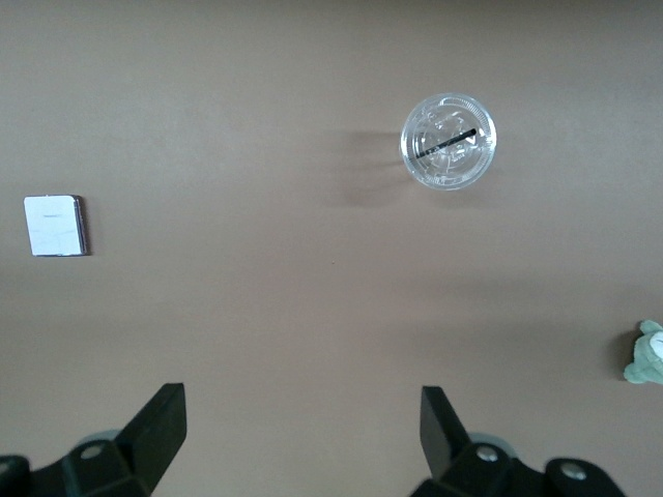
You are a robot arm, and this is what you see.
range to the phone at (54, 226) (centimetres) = 56.1
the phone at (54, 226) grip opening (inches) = 3.1
